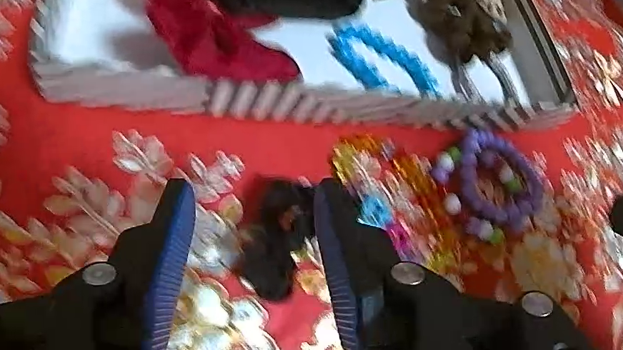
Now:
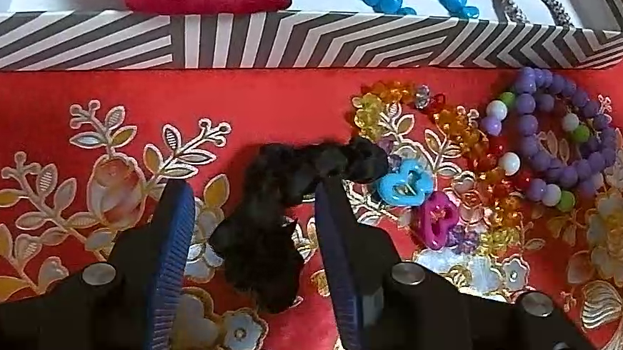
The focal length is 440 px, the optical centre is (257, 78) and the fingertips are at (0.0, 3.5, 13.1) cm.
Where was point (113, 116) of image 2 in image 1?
[151, 147]
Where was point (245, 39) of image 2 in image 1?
[261, 99]
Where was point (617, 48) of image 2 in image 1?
[554, 118]
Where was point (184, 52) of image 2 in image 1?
[214, 105]
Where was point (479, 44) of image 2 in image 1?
[436, 112]
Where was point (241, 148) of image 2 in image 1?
[252, 180]
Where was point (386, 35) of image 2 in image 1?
[367, 105]
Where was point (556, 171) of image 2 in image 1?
[490, 211]
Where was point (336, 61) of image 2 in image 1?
[325, 119]
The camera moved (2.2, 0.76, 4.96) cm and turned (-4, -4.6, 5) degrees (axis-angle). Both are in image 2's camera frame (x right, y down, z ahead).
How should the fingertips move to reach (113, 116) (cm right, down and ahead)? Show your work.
Match in image 1: (151, 147)
Lens distortion: small
With the camera's turn undone = (151, 147) rotated by (4, 4.6, -5) degrees = (193, 122)
Shift in x = 193 - 113 = 80 px
Pixels from centre = 193 - 257 = -64 px
Depth = (focal length × move right - pixels from centre × move ahead) / shift = (440 × 2.2 - (-64) × 4.96) / 80 = (968 - (-317.44)) / 80 = 1285.44 / 80 = 16.1 cm
Right of the camera ≈ -5.4 cm
Down from the camera ≈ 1.5 cm
From the fingertips = (right, down, depth) - fingertips = (-5.4, 1.5, 16.1) - (0.0, 3.5, 13.1) = (-5.4, -2.0, 3.0) cm
Is that point where the fingertips would close? no
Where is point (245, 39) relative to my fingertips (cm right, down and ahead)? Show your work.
Match in image 1: (261, 99)
Lens distortion: small
With the camera's turn undone = (261, 99) rotated by (4, 4.6, -5) degrees = (297, 66)
Shift in x = 297 - 245 = 52 px
Pixels from centre = 297 - 257 = 40 px
Depth = (focal length × move right - pixels from centre × move ahead) / shift = (440 × 2.2 - 40 × 4.96) / 52 = (968 - 198.4) / 52 = 769.6 / 52 = 14.8 cm
Right of the camera = (x - centre x) × depth / focal length = (245 - 257) × 14.8 / 440 = -0.4 cm
Down from the camera = (y - centre y) × depth / focal length = (39 - 78) × 14.8 / 440 = -1.3 cm
From the fingertips = (right, down, depth) - fingertips = (-0.4, -1.3, 14.8) - (0.0, 3.5, 13.1) = (-0.4, -4.8, 1.7) cm
Is that point where the fingertips would close? no
